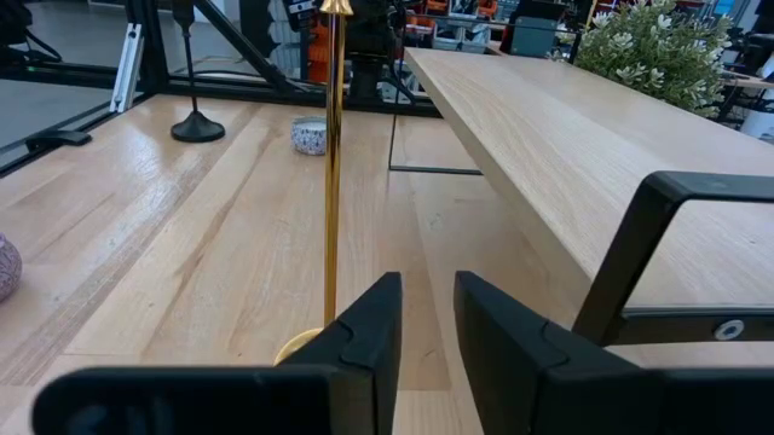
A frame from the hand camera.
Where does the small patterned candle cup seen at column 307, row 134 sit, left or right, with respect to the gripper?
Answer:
left
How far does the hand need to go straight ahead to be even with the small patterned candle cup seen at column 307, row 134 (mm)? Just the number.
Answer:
407
